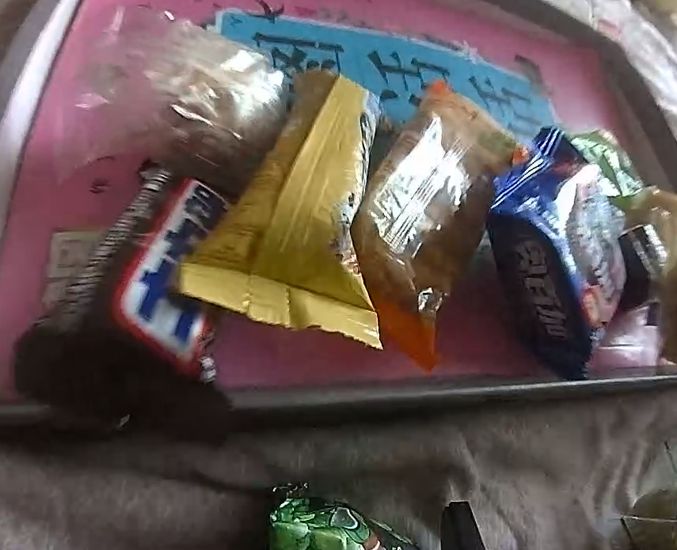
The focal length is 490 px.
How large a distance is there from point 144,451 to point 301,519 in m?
0.036

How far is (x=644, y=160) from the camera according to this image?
0.237m

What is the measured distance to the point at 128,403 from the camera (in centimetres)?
7.6

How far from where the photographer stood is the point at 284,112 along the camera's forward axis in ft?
0.422

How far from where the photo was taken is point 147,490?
0.297 ft

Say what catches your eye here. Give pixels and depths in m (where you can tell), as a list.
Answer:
- dark chocolate bar wrapper (139, 298): 0.080 m
- orange-trimmed clear packet (424, 219)
- blue cookie packet (551, 259): 0.119 m
- clear bag (203, 92)
- yellow packet (298, 227): 0.092 m

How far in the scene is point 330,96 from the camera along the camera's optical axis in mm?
127

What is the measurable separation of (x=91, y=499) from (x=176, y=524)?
20 mm

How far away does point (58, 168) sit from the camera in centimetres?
12.7

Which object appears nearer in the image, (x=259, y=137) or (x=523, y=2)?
(x=259, y=137)

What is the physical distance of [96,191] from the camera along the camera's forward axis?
12.8cm

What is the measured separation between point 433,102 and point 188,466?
127 mm

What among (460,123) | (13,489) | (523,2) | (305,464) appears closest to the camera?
(13,489)

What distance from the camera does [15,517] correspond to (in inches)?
2.79

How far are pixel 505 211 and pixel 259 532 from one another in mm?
97

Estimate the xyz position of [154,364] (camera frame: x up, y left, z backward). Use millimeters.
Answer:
(-14, 31, -77)

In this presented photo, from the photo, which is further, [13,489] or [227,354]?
[227,354]

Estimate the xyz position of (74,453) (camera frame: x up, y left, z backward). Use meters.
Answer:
(-0.033, 0.054, -0.084)
